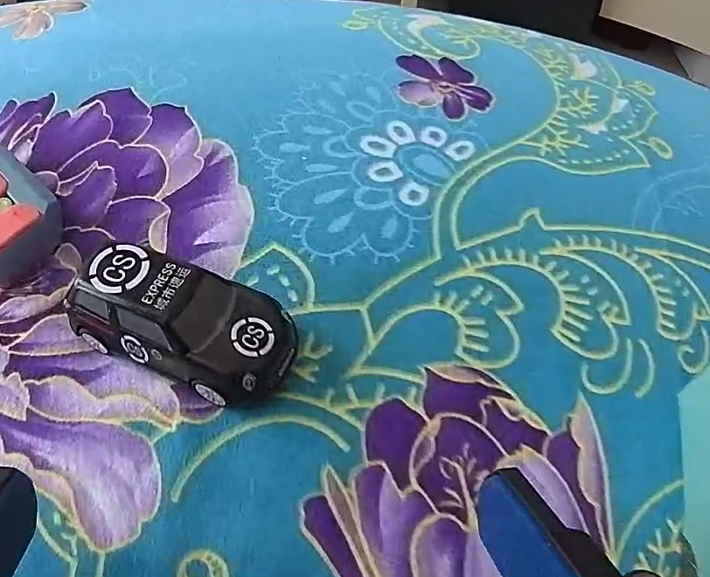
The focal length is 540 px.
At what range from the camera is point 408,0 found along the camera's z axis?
2.633ft

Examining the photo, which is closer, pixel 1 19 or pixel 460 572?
pixel 460 572

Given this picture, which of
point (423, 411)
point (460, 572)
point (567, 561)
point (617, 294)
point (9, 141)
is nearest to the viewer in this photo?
point (567, 561)

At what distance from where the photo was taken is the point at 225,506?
0.131m

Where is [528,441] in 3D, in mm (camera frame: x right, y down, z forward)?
(53, 44, 150)

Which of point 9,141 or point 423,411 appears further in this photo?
point 9,141

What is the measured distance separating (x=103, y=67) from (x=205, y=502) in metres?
0.218

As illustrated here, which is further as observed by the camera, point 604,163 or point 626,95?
point 626,95

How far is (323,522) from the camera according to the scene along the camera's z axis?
5.19 inches

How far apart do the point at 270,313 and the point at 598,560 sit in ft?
0.341

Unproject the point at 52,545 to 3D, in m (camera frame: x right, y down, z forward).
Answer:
(-0.080, 0.070, 0.116)

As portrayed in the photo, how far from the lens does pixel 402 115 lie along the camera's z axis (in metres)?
0.215

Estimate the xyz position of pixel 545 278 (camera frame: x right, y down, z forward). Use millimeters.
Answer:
(67, -4, 180)

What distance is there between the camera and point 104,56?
24.1cm

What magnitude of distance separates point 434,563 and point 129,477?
0.087 metres

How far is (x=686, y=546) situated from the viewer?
13.1 centimetres

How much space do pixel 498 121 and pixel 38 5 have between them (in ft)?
1.000

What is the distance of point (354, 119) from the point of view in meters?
0.213

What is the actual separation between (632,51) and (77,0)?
51.82 inches

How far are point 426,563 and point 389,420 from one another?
4.2 centimetres

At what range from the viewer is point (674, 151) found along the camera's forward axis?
22.3 cm

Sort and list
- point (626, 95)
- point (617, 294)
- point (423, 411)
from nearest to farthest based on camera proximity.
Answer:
1. point (423, 411)
2. point (617, 294)
3. point (626, 95)

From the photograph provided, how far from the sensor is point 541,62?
0.246 metres
